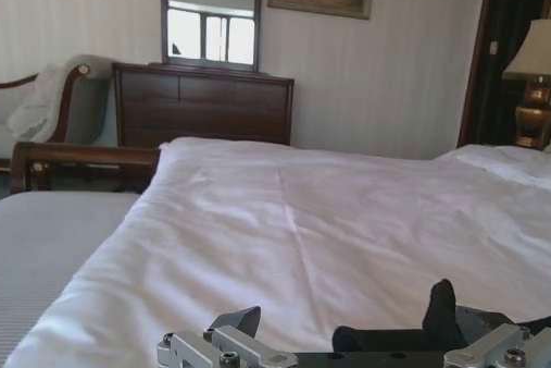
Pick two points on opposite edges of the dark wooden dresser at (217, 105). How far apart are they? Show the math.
Actual span ≈ 112.9 cm
Edge pixels: (116, 105), (291, 105)
Apparent span = 291 - 116 = 175 px
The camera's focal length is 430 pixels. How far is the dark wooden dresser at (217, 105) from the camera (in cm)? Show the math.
Distance = focal length * actual span / apparent span = 430 * 112.9 / 175 = 277.4 cm
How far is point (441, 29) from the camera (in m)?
3.511
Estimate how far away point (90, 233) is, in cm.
107.6
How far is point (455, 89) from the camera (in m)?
3.694
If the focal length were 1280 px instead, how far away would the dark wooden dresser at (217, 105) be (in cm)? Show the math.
Distance = focal length * actual span / apparent span = 1280 * 112.9 / 175 = 825.8 cm
